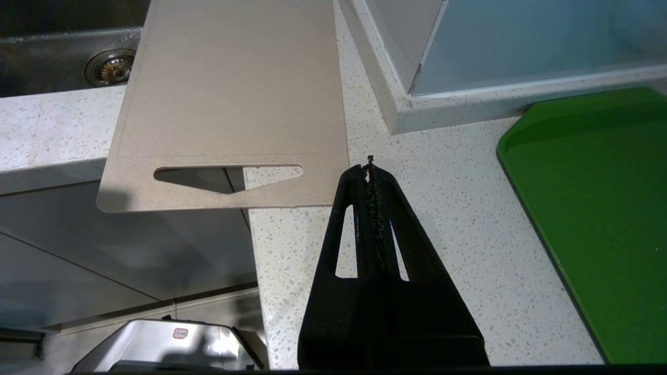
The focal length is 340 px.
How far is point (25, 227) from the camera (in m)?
0.44
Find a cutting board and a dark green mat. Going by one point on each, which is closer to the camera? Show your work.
Cutting board: at (234, 99), depth ~ 39.1 cm
Dark green mat: at (599, 208), depth ~ 35.1 cm
Comparison: 35.1 < 39.1
Closer: dark green mat
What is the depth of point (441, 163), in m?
0.37
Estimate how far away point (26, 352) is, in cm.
89.2
